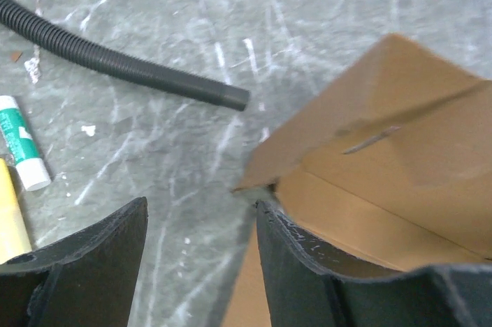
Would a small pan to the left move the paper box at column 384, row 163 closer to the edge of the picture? yes
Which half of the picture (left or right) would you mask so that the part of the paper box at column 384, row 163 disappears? right
